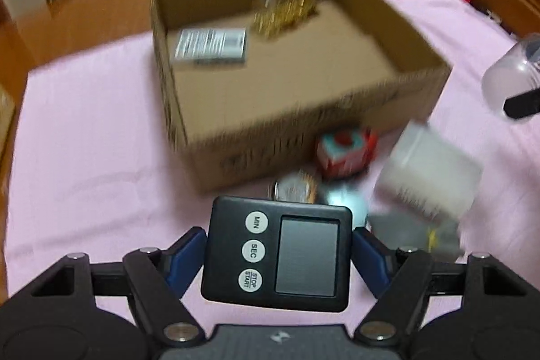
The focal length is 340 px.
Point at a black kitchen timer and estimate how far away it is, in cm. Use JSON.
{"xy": [277, 253], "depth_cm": 13.5}
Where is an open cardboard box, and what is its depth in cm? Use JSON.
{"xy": [293, 131], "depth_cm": 25.7}
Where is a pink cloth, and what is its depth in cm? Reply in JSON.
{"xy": [95, 131], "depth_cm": 32.8}
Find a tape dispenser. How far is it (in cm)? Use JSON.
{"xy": [295, 187], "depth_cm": 26.1}
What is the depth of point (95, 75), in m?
0.38
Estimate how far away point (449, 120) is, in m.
0.34
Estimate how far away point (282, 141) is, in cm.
26.1
